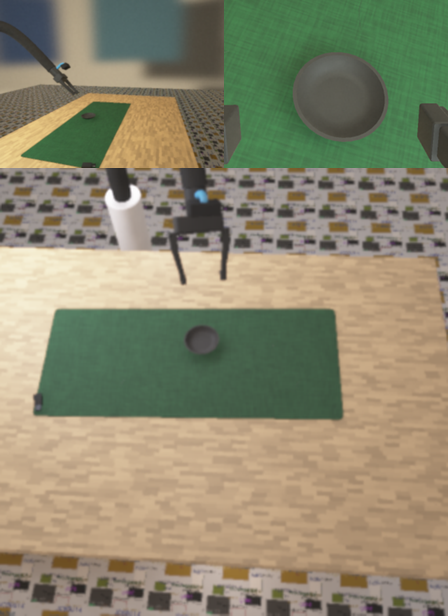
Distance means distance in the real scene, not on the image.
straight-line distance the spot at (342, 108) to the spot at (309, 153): 0.045 metres
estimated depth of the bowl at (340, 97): 0.282 metres
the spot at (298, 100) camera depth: 0.265 metres
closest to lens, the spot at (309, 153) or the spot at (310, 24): The spot at (309, 153)
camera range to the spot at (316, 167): 0.259 metres
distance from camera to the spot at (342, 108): 0.278 metres
